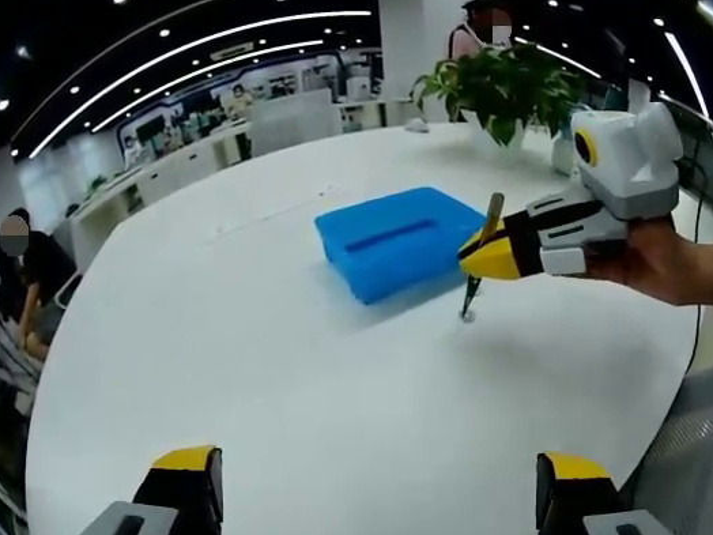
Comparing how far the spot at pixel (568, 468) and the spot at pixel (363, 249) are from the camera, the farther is the spot at pixel (363, 249).
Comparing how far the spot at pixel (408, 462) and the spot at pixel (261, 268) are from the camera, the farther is the spot at pixel (261, 268).
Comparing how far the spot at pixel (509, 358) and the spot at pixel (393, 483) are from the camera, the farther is the spot at pixel (509, 358).
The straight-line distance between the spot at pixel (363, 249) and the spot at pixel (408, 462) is 26 cm.
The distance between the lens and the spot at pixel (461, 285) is 30 cm.
